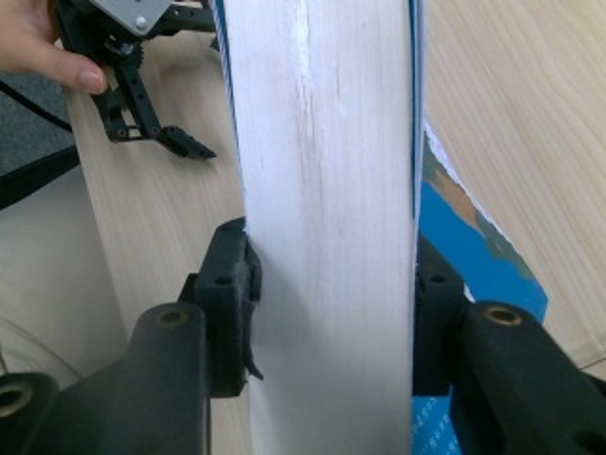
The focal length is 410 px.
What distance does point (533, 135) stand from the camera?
31.2cm

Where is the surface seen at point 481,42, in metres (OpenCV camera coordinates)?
(0.140, -0.145, 0.330)

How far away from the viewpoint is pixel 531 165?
0.307 metres

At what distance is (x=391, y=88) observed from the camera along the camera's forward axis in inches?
2.96

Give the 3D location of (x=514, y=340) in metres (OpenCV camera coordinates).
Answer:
(0.033, 0.018, 0.066)

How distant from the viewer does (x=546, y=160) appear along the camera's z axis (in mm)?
307

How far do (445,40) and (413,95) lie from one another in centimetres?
29.9

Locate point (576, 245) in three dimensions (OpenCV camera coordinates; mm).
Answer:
(187, 12, 293)

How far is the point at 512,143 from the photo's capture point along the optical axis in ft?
1.021

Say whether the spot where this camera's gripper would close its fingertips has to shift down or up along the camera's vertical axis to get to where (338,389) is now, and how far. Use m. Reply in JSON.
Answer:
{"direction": "down", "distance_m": 0.028}

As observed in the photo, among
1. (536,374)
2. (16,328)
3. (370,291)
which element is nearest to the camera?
(536,374)

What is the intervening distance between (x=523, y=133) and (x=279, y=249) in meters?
0.292

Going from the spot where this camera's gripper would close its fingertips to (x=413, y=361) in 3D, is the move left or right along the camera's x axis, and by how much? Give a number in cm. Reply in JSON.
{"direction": "right", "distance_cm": 2.0}

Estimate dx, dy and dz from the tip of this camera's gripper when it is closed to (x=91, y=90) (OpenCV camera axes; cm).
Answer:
(-12.9, -8.9, 12.7)

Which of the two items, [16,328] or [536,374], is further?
[16,328]

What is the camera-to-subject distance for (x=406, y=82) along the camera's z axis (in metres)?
0.075

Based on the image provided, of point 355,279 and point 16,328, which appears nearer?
point 355,279

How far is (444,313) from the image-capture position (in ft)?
0.261

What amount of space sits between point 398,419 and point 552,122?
304mm

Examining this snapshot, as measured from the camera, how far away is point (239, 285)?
7.7 centimetres

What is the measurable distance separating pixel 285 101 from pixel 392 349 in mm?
53

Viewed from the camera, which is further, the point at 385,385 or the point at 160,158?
the point at 160,158

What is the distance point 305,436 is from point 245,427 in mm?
205

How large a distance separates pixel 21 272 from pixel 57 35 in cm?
22.7

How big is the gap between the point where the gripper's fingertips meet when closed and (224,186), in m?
0.212

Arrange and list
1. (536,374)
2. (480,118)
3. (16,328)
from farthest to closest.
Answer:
(16,328), (480,118), (536,374)

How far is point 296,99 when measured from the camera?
78 millimetres
